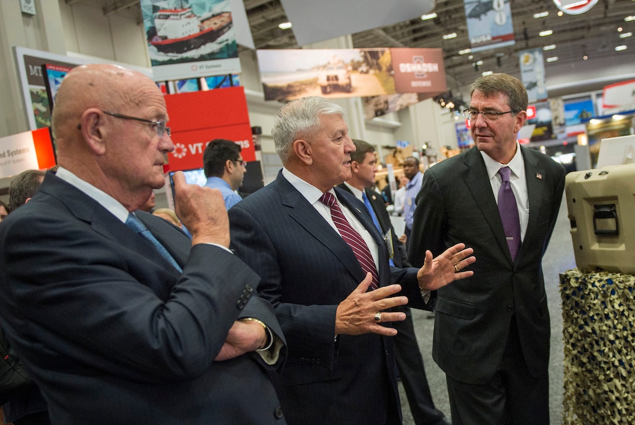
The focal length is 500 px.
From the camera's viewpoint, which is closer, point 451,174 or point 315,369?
point 315,369

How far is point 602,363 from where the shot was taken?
212 cm

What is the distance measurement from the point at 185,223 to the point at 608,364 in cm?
188

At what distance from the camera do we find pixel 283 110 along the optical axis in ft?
6.45

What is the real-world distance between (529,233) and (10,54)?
22.4 feet

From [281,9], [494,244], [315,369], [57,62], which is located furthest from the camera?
[281,9]

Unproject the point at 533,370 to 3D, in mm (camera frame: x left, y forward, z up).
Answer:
(-965, 2244, -709)

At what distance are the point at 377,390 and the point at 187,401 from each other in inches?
34.7

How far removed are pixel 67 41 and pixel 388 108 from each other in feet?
30.7

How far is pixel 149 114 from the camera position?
3.89ft

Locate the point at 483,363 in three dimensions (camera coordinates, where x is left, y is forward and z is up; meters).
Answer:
(-0.74, 2.22, -0.67)

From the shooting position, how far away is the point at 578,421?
227cm

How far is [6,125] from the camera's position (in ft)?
22.4

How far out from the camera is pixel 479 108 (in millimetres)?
2379

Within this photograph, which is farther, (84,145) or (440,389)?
(440,389)

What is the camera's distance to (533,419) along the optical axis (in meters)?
2.31

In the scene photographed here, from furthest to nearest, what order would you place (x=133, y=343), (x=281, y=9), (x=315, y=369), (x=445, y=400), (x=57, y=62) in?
(x=281, y=9), (x=57, y=62), (x=445, y=400), (x=315, y=369), (x=133, y=343)

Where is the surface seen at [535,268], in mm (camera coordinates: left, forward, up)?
(-990, 2277, -256)

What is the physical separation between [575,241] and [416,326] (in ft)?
10.6

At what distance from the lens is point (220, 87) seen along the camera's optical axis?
530cm

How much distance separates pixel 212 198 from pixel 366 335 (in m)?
0.89

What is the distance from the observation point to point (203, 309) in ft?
3.39

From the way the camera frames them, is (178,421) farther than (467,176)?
No
